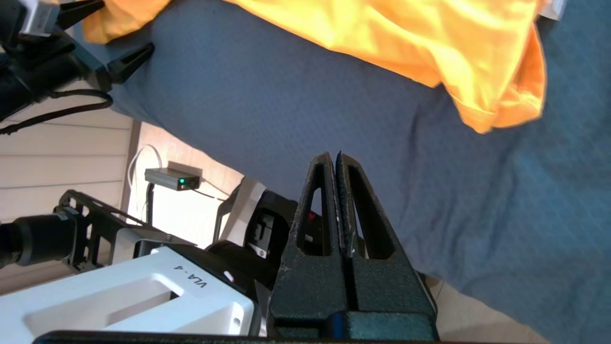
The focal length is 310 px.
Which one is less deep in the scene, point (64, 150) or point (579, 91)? point (579, 91)
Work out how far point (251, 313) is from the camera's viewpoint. 389 mm
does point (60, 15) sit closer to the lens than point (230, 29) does no
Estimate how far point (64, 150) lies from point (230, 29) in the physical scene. 1238 mm
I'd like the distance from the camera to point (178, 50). 369 mm
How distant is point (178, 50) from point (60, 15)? 161 mm
